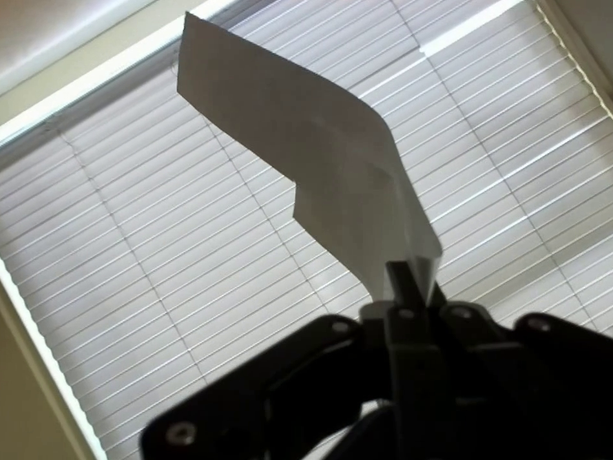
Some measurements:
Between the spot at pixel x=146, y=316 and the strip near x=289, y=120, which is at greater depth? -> The spot at pixel x=146, y=316
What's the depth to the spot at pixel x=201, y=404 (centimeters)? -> Roughly 9.3 cm
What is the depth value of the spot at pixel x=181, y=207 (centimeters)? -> Roughly 69.5 cm
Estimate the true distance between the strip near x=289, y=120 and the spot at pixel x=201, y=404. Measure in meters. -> Roughly 0.122 m
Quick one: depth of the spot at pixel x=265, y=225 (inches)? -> Roughly 26.9 in
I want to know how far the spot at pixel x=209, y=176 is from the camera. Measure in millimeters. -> Roughly 695 mm
